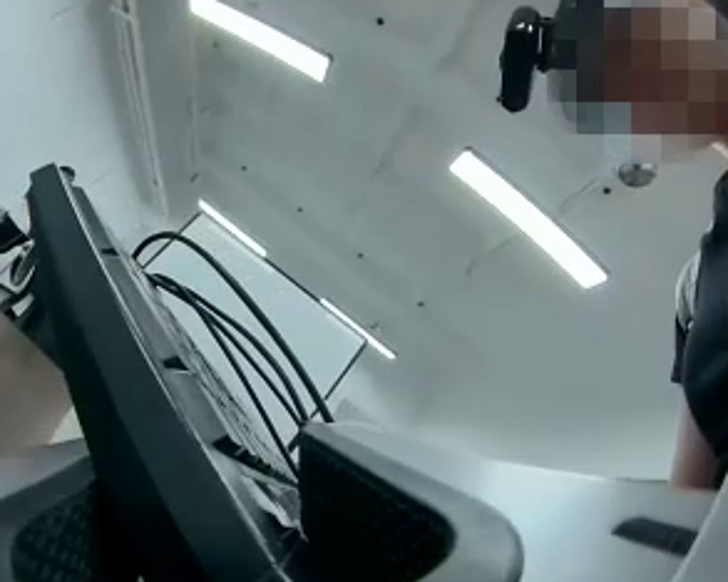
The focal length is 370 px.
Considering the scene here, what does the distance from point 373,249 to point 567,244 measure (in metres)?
2.900

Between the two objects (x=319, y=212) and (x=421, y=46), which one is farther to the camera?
(x=319, y=212)

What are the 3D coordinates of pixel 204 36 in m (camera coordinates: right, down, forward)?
(-1.569, -2.832, 3.330)

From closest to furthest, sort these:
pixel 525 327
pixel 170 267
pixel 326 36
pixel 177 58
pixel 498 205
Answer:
pixel 170 267
pixel 498 205
pixel 326 36
pixel 177 58
pixel 525 327

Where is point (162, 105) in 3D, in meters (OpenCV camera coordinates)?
(-2.319, -2.277, 3.761)

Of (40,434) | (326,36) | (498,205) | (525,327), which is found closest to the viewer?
(40,434)

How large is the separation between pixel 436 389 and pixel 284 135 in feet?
16.314

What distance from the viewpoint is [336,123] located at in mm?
3629

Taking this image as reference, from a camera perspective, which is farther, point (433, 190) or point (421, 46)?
point (433, 190)

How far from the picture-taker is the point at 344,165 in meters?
4.079

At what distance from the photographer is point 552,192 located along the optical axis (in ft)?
10.126

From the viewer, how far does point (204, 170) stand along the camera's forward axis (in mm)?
5510

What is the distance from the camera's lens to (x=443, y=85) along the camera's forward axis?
9.232 ft

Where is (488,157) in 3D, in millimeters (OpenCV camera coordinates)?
(1076, -1070, 3161)

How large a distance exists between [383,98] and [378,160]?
72.7 cm

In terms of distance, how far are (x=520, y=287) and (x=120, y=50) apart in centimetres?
472.8

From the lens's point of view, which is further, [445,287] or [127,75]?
[445,287]

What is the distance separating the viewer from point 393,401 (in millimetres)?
6152

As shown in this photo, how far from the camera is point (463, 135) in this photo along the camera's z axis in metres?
3.109

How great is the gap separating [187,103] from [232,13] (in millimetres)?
2547

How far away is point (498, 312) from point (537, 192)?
67.83 inches

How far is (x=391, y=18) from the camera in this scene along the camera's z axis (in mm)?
2508

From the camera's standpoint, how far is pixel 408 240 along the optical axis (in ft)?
14.779
